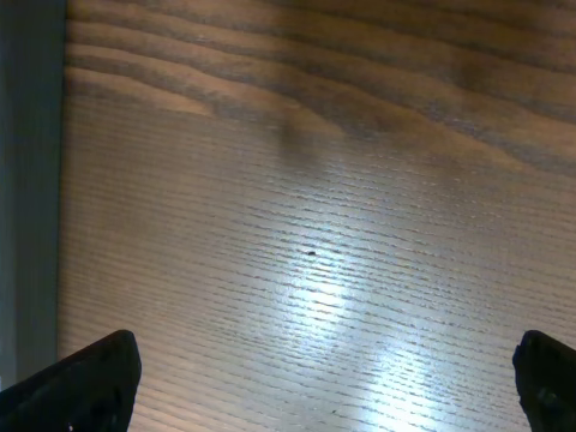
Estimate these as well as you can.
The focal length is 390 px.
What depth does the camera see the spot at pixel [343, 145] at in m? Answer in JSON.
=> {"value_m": 0.166}
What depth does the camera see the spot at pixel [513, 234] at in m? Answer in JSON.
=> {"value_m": 0.157}
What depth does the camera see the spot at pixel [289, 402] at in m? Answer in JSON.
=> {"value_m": 0.202}
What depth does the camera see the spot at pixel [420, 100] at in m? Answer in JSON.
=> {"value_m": 0.154}
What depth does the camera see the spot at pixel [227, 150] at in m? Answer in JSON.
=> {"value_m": 0.179}
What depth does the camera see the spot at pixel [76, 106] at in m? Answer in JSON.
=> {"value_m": 0.191}
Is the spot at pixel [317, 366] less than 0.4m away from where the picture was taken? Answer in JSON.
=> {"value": true}
